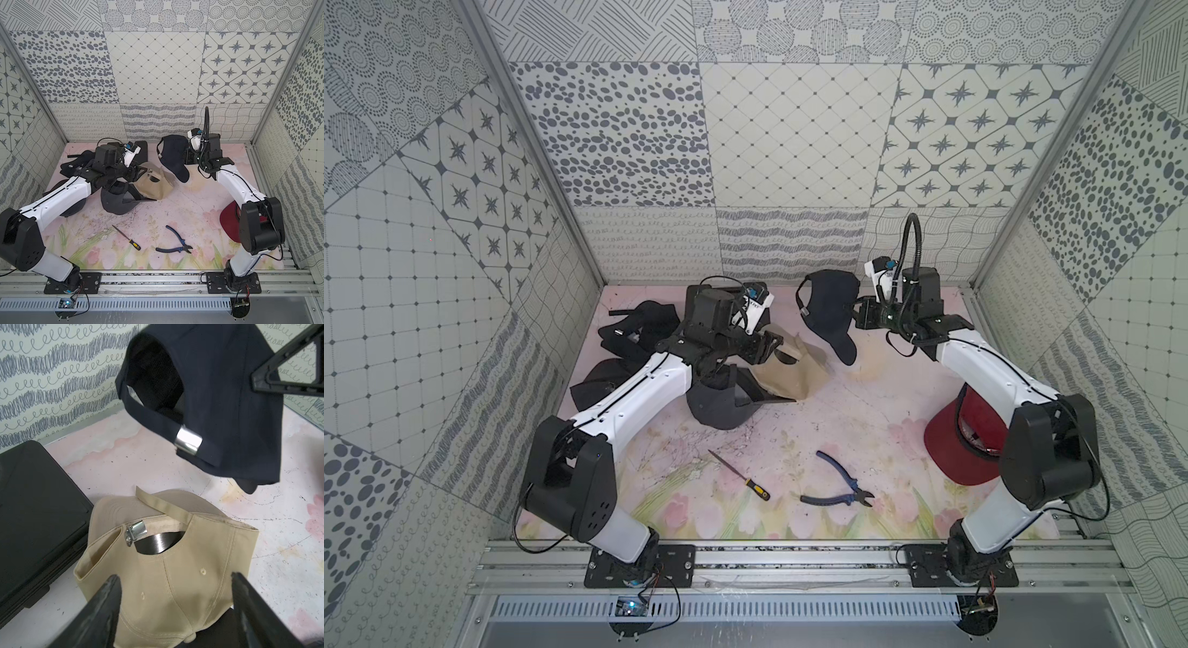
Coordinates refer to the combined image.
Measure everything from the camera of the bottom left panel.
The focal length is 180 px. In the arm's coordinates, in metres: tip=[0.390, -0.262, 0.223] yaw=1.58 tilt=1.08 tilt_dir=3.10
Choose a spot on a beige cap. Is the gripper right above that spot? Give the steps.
Beige cap: at (215, 547)
Going straight down, the gripper lands at: (162, 602)
Error right in the image ≈ 0.069 m
Error up in the image ≈ 0.058 m
Image right, in the arm's axes = (cos(yaw), sin(yaw)) = (cos(1.58), sin(1.58)) = (-0.009, 1.000)
Image up, in the arm's axes = (-sin(yaw), cos(yaw)) = (-1.000, -0.009)
Move = error right × image right + error up × image up = 0.069 × (-0.009, 1.000) + 0.058 × (-1.000, -0.009) = (-0.059, 0.068) m
New position = tip + move = (0.390, -0.262) + (-0.059, 0.068) = (0.331, -0.194) m
Length of the move = √((-0.059)² + 0.068²) = 0.090 m
Lined up (within 0.02 m)? 0.090 ≥ 0.02, so no
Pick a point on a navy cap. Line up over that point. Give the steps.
Navy cap: at (229, 393)
Going straight down, the gripper lands at: (162, 602)
Error right in the image ≈ 0.050 m
Error up in the image ≈ 0.154 m
Image right, in the arm's axes = (cos(yaw), sin(yaw)) = (cos(1.58), sin(1.58)) = (-0.009, 1.000)
Image up, in the arm's axes = (-sin(yaw), cos(yaw)) = (-1.000, -0.009)
Move = error right × image right + error up × image up = 0.050 × (-0.009, 1.000) + 0.154 × (-1.000, -0.009) = (-0.154, 0.049) m
New position = tip + move = (0.390, -0.262) + (-0.154, 0.049) = (0.236, -0.213) m
Length of the move = √((-0.154)² + 0.049²) = 0.162 m
Lined up to begin with (within 0.02 m)? 0.162 ≥ 0.02, so no
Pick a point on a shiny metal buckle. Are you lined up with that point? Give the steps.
Shiny metal buckle: at (188, 439)
Going straight down, the gripper lands at: (162, 602)
Error right in the image ≈ 0.011 m
Error up in the image ≈ 0.104 m
Image right, in the arm's axes = (cos(yaw), sin(yaw)) = (cos(1.58), sin(1.58)) = (-0.009, 1.000)
Image up, in the arm's axes = (-sin(yaw), cos(yaw)) = (-1.000, -0.009)
Move = error right × image right + error up × image up = 0.011 × (-0.009, 1.000) + 0.104 × (-1.000, -0.009) = (-0.104, 0.010) m
New position = tip + move = (0.390, -0.262) + (-0.104, 0.010) = (0.286, -0.252) m
Length of the move = √((-0.104)² + 0.010²) = 0.104 m
Lined up (within 0.02 m)? 0.104 ≥ 0.02, so no
